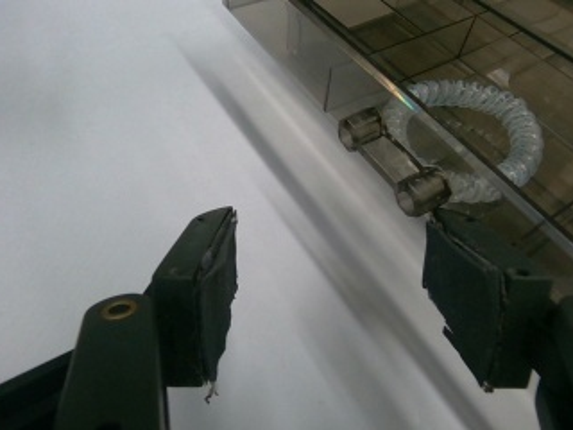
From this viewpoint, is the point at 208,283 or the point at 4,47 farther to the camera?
the point at 4,47

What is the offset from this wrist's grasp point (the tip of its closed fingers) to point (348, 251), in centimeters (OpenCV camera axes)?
(1.2, 0.8, 3.7)

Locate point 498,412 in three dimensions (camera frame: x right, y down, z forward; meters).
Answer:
(0.067, 0.062, 0.119)

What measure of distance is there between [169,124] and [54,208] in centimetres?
6.1

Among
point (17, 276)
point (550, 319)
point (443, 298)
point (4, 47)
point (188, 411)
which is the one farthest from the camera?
point (4, 47)

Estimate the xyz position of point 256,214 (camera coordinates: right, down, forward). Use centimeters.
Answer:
(-1.2, 0.0, 15.8)

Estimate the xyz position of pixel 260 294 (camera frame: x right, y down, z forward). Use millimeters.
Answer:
(-9, 29, 140)

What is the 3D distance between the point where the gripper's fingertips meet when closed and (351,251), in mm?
40

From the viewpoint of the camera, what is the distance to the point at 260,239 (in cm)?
15.2

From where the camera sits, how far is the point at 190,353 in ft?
0.237

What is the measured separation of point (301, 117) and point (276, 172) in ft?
0.118

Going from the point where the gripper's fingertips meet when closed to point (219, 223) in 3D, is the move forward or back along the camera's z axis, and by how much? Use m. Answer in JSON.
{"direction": "back", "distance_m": 0.022}

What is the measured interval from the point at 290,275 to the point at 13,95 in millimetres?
165

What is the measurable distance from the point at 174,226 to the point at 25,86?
4.64 inches

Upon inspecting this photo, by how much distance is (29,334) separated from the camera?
0.434 ft

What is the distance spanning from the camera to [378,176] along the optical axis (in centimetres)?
16.8

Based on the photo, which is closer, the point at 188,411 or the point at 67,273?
the point at 188,411

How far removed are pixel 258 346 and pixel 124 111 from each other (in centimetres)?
12.9

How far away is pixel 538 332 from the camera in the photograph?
6.7 cm

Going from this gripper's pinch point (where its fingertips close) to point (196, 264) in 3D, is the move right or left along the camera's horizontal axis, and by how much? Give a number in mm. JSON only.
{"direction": "left", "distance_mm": 29}

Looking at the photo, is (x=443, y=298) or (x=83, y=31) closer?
(x=443, y=298)

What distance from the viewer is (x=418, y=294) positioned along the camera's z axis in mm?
140

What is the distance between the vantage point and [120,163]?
171 millimetres

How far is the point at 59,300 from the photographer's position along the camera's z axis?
0.139 meters

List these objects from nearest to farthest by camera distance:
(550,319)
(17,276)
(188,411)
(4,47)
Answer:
(550,319)
(188,411)
(17,276)
(4,47)

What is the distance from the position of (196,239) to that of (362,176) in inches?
4.04

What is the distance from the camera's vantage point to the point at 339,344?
0.429ft
